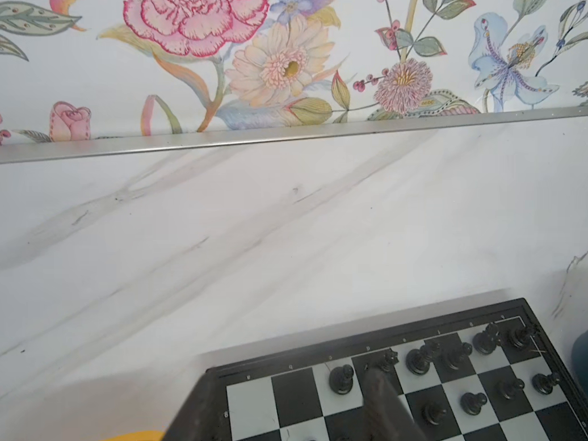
In a left-right mirrored copy of the photo, which side of the corner square seen at 295,386 is the pawn seen at 474,400 on, left or right?
[a] left
[b] right
a
If tape were laid horizontally from the left edge of the picture, which would it reach only using more tape, the pawn seen at 474,400 or the corner square seen at 295,386?
[a] the pawn
[b] the corner square
a
